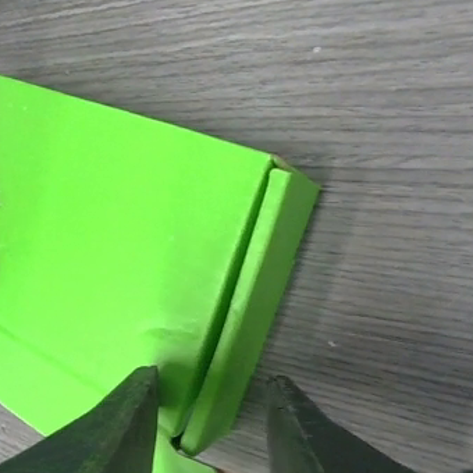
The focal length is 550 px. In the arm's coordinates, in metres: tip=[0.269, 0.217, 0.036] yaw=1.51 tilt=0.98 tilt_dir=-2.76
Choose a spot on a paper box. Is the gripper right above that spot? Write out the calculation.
Paper box: at (137, 238)
Spot straight below the gripper: (210, 383)
Offset right in the image: about -0.019 m
Offset up in the image: about 0.040 m
Image right, in the arm's axes = (cos(yaw), sin(yaw)) = (cos(1.51), sin(1.51)) = (0.061, 0.998)
Image up, in the arm's axes = (-sin(yaw), cos(yaw)) = (-0.998, 0.061)
Move = offset right * image right + offset up * image up = -0.019 * (0.061, 0.998) + 0.040 * (-0.998, 0.061) = (-0.041, -0.017) m
Target = tip + move = (0.269, 0.217) + (-0.041, -0.017) = (0.228, 0.200) m
Length of the move = sqrt((-0.041)^2 + (-0.017)^2) = 0.044 m
Lined up (within 0.02 m)? 0.044 >= 0.02, so no
